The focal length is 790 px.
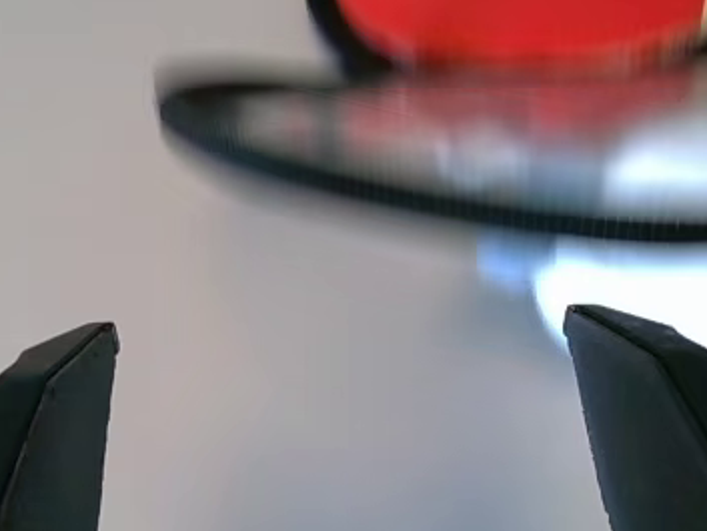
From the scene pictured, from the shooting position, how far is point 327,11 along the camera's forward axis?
0.33m

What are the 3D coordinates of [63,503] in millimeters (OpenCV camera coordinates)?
(-36, 30, 94)

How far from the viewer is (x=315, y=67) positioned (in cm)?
32.9

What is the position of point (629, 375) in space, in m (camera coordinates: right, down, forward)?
(0.036, 0.014, 0.106)

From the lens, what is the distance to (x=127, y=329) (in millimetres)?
282

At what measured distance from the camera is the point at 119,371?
10.82 inches

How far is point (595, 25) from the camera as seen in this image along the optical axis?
29.5 centimetres

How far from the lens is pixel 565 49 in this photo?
29.2cm

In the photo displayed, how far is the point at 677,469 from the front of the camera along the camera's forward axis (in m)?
0.09

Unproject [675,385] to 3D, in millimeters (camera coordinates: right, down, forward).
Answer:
(38, 14, 96)

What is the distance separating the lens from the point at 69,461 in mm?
97

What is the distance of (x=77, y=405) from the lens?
0.10 meters
